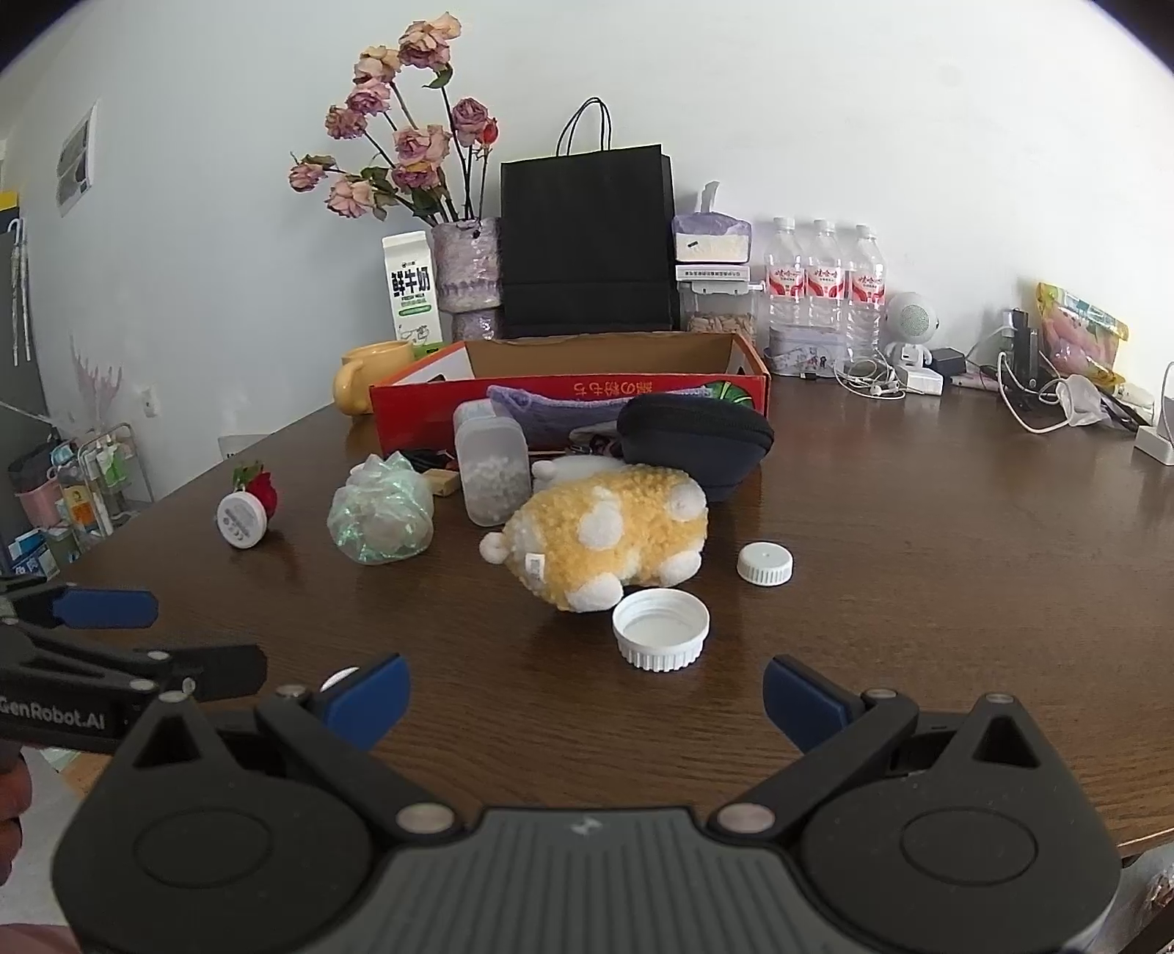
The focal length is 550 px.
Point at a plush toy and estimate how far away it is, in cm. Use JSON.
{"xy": [585, 538], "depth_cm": 22.1}
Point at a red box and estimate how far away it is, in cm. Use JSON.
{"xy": [413, 405], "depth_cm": 42.8}
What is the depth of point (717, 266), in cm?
63.5
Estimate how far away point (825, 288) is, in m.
0.681
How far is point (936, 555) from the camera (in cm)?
27.9
